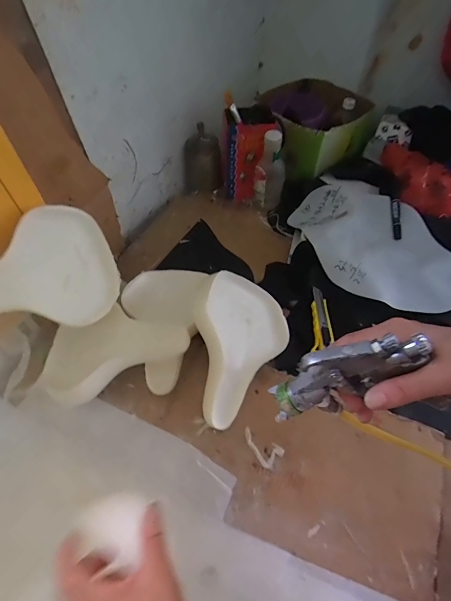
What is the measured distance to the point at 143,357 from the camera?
0.60 metres

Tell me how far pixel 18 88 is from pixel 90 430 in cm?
50.3

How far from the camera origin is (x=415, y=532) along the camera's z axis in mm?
509

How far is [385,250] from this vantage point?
2.542 feet

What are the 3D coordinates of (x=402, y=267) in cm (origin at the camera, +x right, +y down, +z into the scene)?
(36.9, -6.9, 75.3)

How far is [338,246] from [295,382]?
0.50 m

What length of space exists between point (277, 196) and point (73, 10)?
0.53 metres

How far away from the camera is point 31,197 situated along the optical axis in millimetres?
554

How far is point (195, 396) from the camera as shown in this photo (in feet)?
1.99

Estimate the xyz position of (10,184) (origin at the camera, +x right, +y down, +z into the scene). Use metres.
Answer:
(-0.310, -0.168, 0.518)

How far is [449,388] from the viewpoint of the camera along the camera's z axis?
0.27m

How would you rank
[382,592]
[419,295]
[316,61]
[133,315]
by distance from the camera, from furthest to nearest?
1. [316,61]
2. [419,295]
3. [133,315]
4. [382,592]

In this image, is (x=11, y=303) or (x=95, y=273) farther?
(x=95, y=273)

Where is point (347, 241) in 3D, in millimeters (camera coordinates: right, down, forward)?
(258, -124, 761)

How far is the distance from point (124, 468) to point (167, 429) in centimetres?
8.7

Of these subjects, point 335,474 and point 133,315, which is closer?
point 335,474

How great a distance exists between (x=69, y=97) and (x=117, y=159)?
152 millimetres

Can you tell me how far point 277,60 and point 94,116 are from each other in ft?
2.47

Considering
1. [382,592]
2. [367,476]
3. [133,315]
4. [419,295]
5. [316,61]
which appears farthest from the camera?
[316,61]

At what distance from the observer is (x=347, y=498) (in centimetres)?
53.2

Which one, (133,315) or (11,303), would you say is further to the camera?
(133,315)

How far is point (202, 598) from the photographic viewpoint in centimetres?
47.4

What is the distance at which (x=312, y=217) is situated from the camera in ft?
2.79
